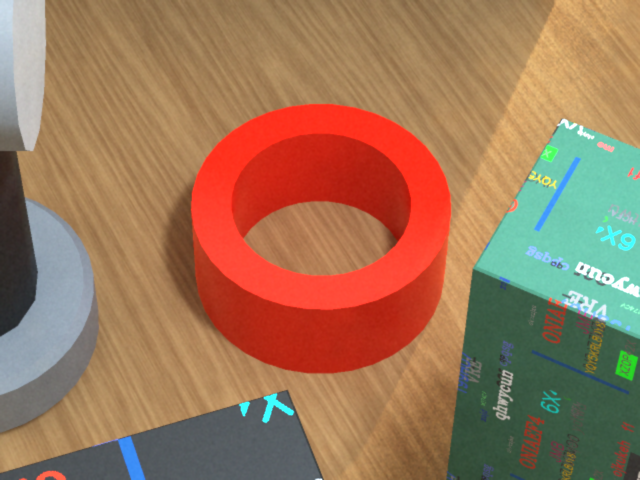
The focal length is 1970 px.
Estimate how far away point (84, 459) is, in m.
0.62
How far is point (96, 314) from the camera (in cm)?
83.5
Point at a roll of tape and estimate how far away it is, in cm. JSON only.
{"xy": [323, 171], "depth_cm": 87.5}
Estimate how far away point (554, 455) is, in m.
0.67
